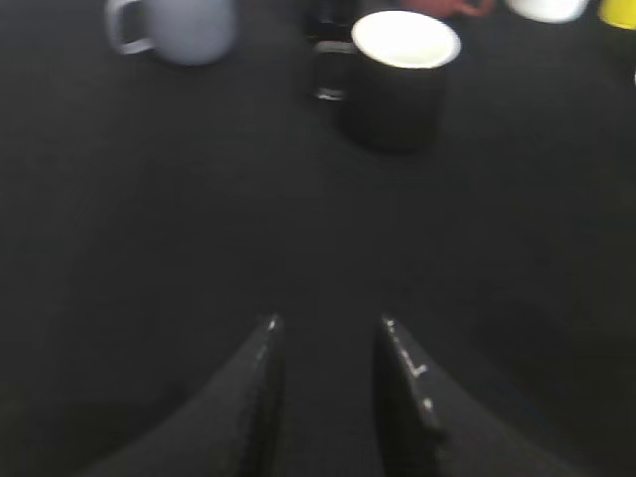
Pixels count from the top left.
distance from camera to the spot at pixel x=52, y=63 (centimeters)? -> 46.3
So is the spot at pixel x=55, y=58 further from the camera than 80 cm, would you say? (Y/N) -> N
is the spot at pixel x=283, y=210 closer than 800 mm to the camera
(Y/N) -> Y
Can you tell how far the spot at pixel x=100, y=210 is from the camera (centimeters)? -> 35.6
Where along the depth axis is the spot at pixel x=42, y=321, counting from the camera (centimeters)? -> 29.9
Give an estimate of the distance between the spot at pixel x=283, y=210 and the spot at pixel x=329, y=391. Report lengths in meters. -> 0.140
